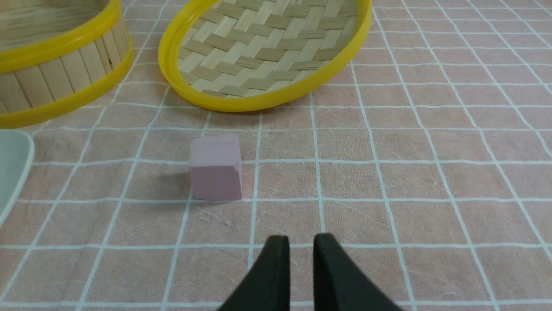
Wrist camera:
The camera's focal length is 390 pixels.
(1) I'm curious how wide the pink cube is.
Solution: About 1.4 inches across.
